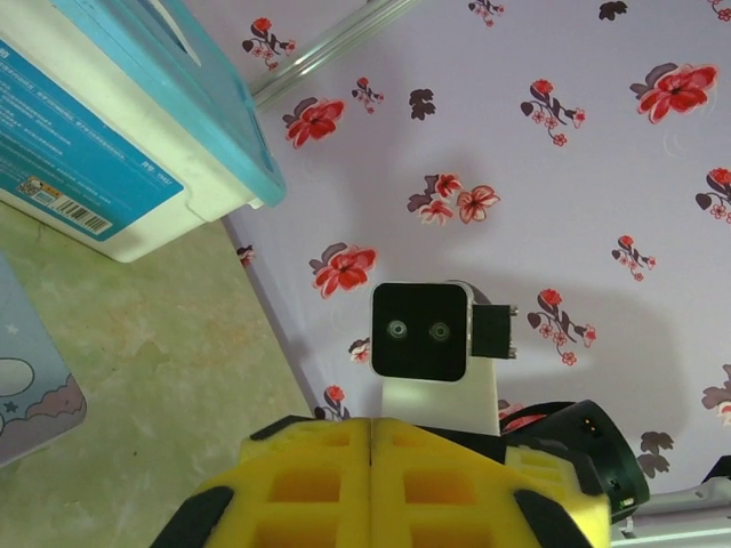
**what is distance of the point at <328, 128> to the camera
Measure in inches. Return JSON.**
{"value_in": 31.6}

**Between the point at <265, 345> and the point at <30, 505>, what's the distance (inches)? Return JSON.**
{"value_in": 15.8}

**From the camera, how far is the point at <347, 186> (inches)? Return JSON.**
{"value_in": 30.7}

**Could you estimate how far the point at <265, 345> is from the camera (inches)? Return JSON.**
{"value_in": 25.8}

